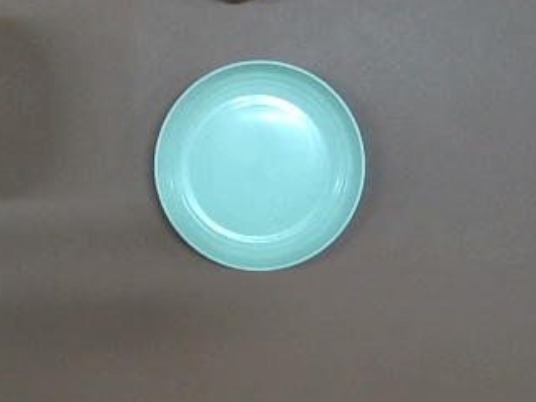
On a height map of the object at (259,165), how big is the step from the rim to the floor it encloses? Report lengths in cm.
1.4
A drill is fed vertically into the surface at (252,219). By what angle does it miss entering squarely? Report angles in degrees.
1
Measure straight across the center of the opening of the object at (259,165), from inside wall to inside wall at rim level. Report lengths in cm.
18.4
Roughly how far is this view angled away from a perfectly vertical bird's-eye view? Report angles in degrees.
8
